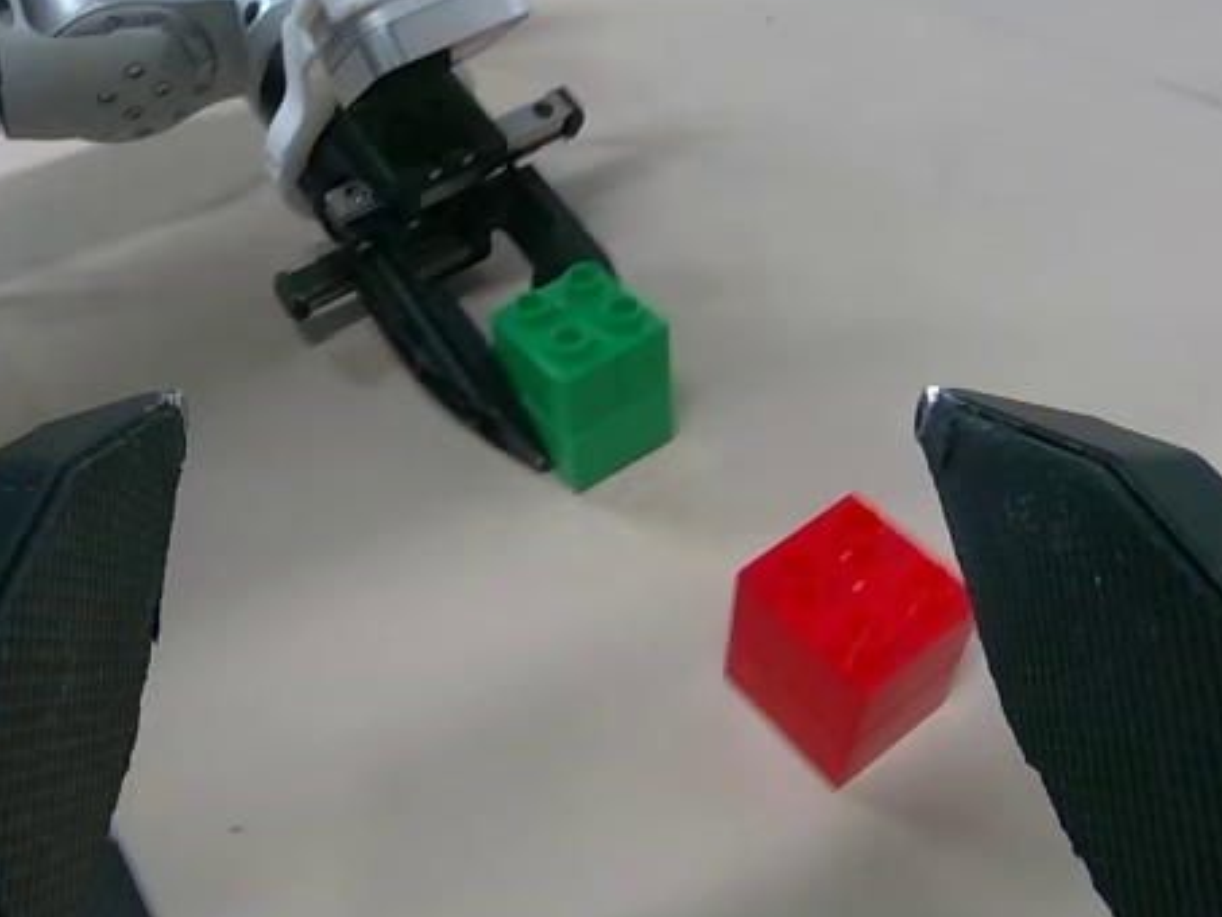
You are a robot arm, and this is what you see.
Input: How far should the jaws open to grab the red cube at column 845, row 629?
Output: 4.2 cm
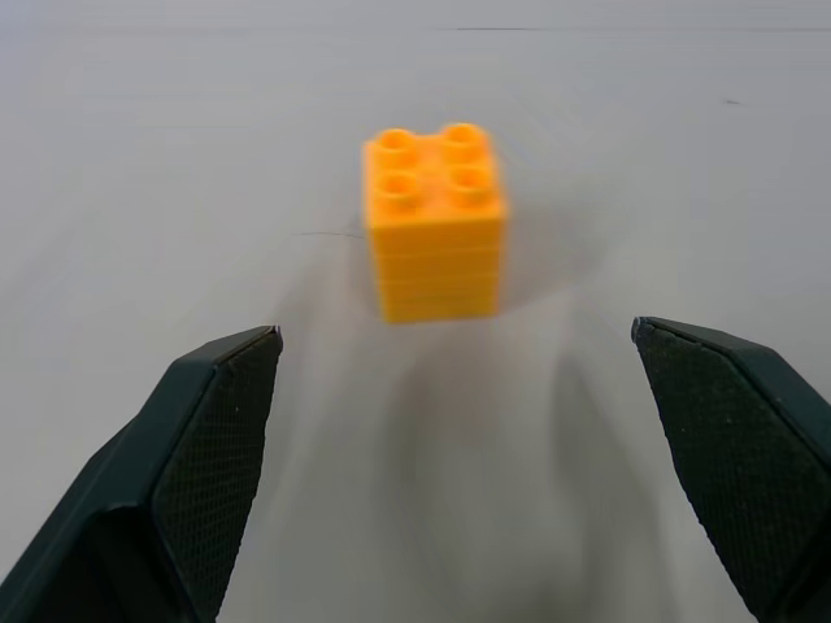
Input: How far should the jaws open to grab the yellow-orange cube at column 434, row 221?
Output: 3.0 cm
